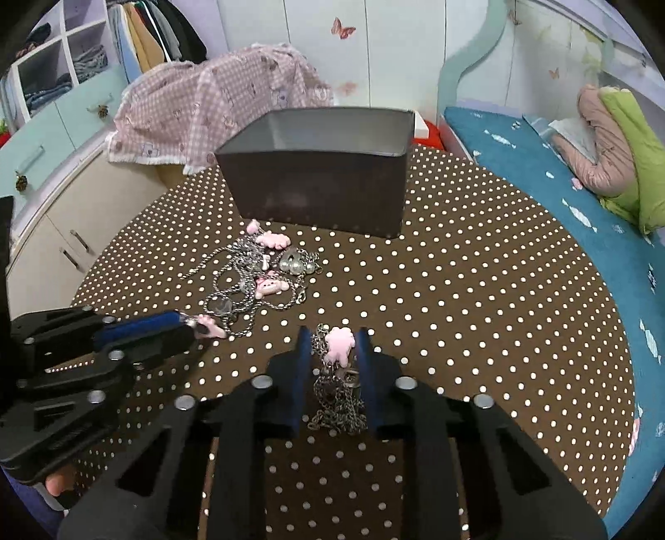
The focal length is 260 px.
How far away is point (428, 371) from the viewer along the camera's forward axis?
0.409 feet

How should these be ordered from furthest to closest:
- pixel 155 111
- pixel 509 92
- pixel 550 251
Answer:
pixel 509 92
pixel 155 111
pixel 550 251

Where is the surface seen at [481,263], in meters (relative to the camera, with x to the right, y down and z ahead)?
(0.106, -0.005, 0.161)

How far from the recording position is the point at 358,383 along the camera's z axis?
0.12 meters

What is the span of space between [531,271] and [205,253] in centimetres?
26.3

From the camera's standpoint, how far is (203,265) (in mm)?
191

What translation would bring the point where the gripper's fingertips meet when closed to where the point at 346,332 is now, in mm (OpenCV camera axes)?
(7, -2, 11)

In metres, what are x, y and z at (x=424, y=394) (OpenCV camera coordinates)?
(0.028, 0.038, 0.068)

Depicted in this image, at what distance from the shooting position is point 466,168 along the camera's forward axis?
235 mm

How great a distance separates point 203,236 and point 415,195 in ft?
0.64

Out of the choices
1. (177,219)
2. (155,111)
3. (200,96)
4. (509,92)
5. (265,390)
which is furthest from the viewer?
(509,92)

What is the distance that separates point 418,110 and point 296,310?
1451 millimetres

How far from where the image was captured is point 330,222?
0.19m

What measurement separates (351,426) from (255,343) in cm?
7.4

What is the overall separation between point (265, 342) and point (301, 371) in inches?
2.57

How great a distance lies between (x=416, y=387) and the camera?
0.07 meters

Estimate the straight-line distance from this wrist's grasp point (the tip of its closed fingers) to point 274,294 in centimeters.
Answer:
5.8

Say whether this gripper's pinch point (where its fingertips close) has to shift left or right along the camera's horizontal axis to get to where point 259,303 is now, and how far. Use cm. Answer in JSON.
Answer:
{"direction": "left", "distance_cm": 4.8}

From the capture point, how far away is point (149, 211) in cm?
26.4

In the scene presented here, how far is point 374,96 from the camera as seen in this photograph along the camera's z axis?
1.14 metres

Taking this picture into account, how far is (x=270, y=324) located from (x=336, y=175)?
10.2 centimetres

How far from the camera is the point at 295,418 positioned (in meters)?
0.07

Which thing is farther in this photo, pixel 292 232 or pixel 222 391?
pixel 292 232

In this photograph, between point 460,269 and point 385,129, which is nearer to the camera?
point 460,269

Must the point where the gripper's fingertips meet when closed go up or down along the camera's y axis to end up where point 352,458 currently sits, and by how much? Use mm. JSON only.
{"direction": "down", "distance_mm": 56}

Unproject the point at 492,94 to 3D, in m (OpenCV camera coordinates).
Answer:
(0.883, -0.970, 0.949)
